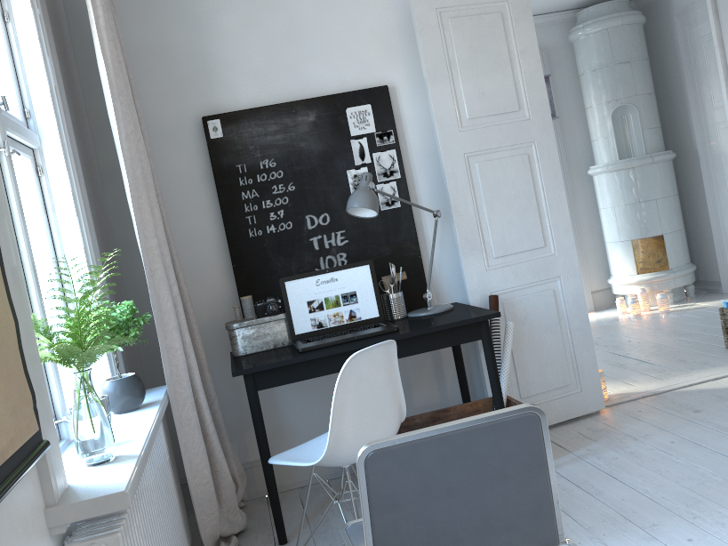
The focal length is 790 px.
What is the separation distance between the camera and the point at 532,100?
410cm

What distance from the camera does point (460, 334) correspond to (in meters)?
3.41

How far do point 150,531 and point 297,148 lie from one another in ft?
7.09

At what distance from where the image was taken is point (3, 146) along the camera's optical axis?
239 centimetres

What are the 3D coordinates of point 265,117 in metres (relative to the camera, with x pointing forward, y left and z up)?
(3.89, 0.49, 0.77)

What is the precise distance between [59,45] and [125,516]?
224 cm

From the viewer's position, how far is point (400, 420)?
9.67 feet

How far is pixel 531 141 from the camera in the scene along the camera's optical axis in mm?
4100

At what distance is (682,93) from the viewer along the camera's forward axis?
282 inches

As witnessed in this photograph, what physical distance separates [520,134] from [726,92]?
1521 millimetres

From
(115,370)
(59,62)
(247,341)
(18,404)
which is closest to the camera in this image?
(18,404)

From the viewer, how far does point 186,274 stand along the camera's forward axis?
3.91 m

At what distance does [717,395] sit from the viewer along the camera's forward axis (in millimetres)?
4151

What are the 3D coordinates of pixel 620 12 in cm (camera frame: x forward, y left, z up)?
(689, -225, 228)

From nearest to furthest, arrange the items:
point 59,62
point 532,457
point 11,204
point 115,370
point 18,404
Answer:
point 18,404 → point 532,457 → point 11,204 → point 115,370 → point 59,62

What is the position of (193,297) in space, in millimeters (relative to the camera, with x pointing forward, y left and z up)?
(3911, 849, -121)

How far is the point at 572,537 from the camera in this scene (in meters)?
2.83

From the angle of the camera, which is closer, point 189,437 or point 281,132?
point 189,437

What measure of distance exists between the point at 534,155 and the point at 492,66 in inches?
20.0

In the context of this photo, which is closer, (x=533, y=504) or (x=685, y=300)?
(x=533, y=504)

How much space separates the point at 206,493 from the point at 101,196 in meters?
1.50

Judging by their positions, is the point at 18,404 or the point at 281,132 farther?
the point at 281,132

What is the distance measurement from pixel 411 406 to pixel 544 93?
5.84 ft
